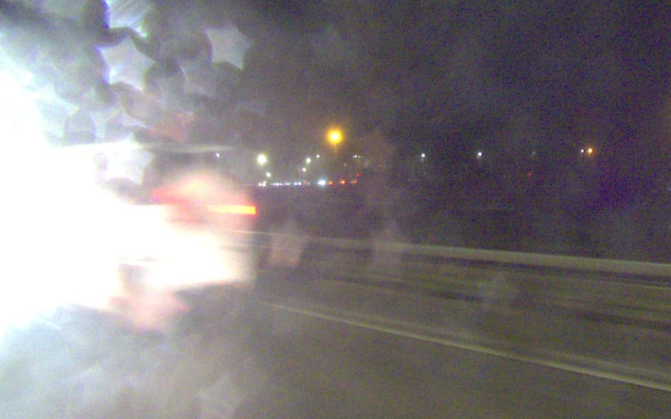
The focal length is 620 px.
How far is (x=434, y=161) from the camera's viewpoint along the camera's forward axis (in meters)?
15.4

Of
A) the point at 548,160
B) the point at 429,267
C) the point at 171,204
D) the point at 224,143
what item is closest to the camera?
the point at 171,204

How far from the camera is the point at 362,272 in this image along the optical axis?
9.46 metres

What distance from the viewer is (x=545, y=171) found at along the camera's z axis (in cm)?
1163

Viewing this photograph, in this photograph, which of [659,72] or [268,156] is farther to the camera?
[659,72]

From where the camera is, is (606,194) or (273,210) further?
(606,194)

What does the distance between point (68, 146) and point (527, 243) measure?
23.8 feet

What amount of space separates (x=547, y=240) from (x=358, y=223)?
549 cm

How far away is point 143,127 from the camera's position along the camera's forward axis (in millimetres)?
5756

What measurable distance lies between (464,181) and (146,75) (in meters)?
8.03

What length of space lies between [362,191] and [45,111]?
10.2 m

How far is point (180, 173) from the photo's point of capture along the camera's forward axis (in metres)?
5.87

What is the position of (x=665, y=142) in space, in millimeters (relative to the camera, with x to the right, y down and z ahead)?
(5998, -1182, 10700)

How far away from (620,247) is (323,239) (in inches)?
179

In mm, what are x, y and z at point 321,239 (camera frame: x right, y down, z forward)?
(-186, 408, 8950)

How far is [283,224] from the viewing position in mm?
6686

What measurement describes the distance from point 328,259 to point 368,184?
8.73 metres

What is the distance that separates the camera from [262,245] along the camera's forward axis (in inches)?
255

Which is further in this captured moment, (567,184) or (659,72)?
(567,184)

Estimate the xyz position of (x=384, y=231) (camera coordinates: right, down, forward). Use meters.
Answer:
(1.12, 0.49, 14.13)

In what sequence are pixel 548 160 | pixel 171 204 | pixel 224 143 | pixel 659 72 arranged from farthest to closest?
pixel 548 160
pixel 659 72
pixel 224 143
pixel 171 204

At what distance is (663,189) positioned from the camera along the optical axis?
11025mm

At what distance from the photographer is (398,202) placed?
15826 millimetres
